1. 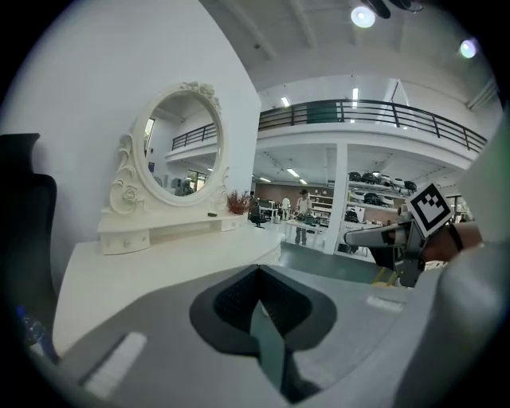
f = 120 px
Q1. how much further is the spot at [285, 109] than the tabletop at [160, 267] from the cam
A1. 256.7 cm.

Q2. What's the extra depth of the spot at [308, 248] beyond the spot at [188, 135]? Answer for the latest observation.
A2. 189.4 cm.

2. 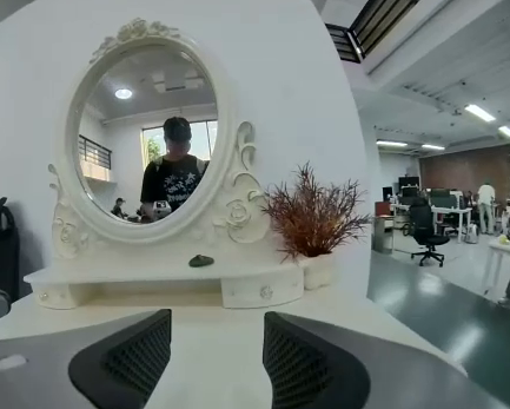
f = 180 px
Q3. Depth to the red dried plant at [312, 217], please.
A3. 38.1 cm.

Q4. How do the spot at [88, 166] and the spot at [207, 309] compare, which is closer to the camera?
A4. The spot at [207, 309].

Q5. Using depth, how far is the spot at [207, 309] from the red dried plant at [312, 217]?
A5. 29.5 cm.

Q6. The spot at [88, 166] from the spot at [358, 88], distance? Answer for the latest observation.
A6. 305.9 cm.

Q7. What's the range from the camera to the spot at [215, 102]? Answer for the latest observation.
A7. 43.9 cm.

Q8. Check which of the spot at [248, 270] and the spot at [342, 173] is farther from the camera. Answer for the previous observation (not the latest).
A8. The spot at [342, 173].

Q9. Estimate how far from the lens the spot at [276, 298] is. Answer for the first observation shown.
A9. 7.8 cm.

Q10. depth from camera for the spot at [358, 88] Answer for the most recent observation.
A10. 221.1 cm.

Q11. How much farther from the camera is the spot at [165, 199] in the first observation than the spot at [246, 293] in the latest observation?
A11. 14.9 cm.

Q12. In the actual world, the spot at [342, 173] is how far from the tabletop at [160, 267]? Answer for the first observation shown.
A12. 276.0 cm.

